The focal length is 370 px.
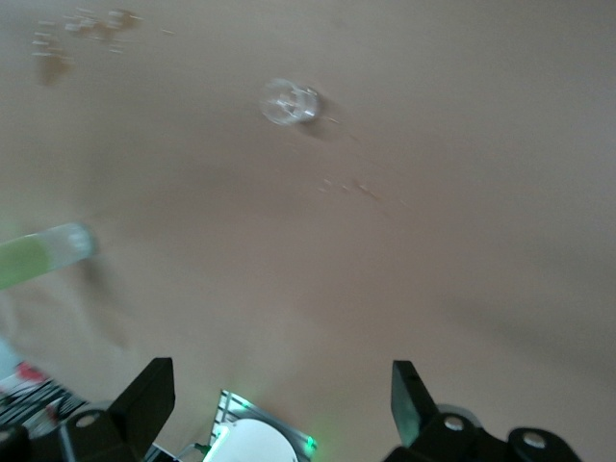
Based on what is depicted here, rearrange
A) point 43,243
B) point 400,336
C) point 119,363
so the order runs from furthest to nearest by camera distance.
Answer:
point 119,363, point 43,243, point 400,336

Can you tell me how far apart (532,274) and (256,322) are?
1.321 feet

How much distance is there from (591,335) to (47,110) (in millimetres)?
871

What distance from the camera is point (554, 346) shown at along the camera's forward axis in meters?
0.450

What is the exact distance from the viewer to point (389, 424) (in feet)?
1.890

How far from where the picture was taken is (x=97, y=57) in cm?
56.3

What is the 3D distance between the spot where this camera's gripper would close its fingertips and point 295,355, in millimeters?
458

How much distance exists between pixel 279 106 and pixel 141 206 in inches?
11.99

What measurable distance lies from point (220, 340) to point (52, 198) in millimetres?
419

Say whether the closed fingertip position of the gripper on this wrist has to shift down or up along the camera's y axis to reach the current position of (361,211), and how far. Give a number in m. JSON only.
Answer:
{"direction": "up", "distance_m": 0.088}

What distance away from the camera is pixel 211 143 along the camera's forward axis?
53.6cm

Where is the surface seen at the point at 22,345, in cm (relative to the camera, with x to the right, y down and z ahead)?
(-69.9, 27.3, 89.7)

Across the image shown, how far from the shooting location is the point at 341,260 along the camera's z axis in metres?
0.519

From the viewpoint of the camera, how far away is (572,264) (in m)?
0.415

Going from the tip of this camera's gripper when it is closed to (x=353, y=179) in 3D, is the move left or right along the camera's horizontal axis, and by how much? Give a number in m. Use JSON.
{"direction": "right", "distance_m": 0.066}

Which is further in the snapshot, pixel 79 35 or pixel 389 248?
pixel 79 35

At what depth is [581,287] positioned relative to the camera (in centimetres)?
41.9

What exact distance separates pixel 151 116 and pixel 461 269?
1.610 feet

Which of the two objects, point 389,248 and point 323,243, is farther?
point 323,243

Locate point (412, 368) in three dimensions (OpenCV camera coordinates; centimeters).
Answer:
(3.8, 5.1, 13.9)

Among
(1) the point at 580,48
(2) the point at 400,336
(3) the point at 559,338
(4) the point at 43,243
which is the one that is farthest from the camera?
(4) the point at 43,243

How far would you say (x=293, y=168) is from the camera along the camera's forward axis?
50.3cm

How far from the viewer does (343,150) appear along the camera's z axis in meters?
0.470

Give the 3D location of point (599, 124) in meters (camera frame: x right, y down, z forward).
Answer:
(0.288, -0.108, 0.369)

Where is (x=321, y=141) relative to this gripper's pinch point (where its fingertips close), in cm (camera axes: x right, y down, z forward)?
(2.6, -17.6, 31.2)

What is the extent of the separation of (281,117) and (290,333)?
0.327 metres

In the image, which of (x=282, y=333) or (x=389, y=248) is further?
(x=282, y=333)
